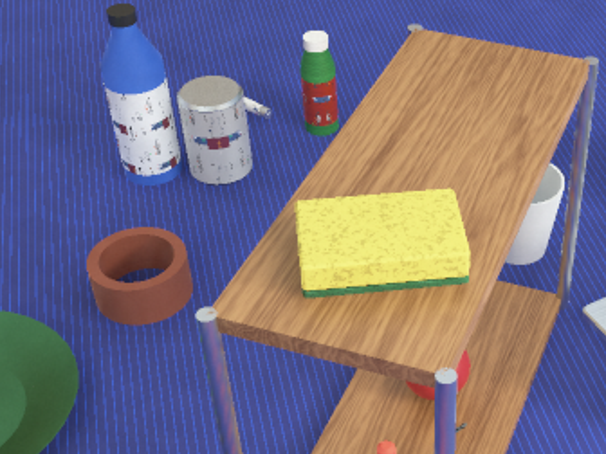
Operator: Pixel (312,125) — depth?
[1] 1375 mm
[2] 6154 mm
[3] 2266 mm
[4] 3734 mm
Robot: 1
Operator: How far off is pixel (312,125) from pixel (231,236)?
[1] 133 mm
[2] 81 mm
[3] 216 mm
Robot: 3
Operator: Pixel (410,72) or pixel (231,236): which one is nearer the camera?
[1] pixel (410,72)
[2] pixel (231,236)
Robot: 1
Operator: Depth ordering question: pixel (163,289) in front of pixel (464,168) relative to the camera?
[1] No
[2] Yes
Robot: 1
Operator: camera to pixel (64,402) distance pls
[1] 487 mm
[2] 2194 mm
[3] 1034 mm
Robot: 3
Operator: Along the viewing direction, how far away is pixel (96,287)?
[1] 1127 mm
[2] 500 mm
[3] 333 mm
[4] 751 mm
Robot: 1
